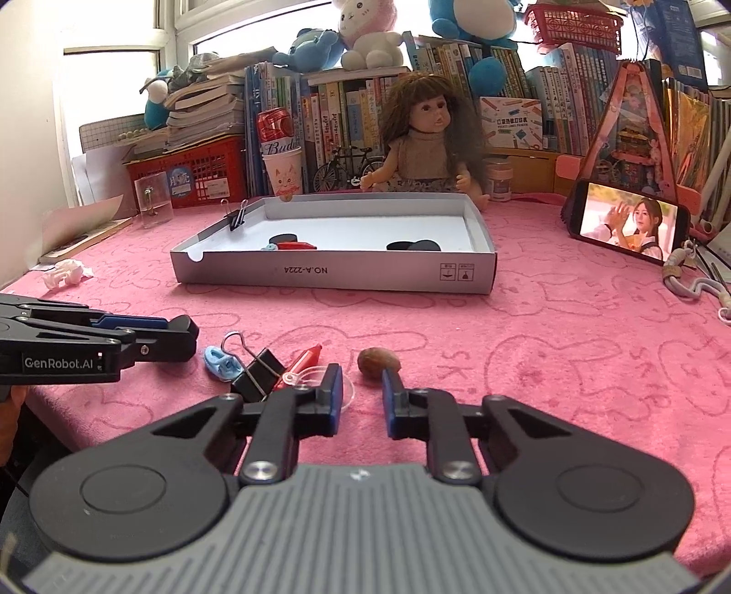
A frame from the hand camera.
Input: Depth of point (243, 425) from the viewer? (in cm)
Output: 8.3 cm, roughly.
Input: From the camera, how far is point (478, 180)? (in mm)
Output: Roughly 522 mm.
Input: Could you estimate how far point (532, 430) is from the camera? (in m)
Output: That's 0.071 m.
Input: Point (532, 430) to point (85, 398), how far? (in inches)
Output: They're about 10.0 in apart.
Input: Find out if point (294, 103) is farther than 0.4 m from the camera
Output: yes
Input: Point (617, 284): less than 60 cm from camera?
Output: yes
